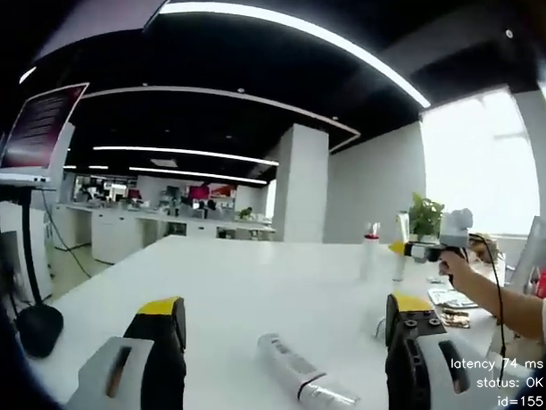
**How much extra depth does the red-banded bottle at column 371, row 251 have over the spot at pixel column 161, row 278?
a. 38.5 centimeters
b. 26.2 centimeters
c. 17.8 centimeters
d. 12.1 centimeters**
d. 12.1 centimeters

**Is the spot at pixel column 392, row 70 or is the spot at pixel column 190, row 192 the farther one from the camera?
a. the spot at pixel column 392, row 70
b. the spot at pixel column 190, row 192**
b. the spot at pixel column 190, row 192

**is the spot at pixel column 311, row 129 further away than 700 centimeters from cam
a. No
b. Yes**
a. No

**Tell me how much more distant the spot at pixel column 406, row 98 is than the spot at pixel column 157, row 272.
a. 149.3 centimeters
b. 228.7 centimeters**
a. 149.3 centimeters

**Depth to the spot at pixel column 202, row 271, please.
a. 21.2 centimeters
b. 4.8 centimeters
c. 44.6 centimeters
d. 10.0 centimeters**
c. 44.6 centimeters

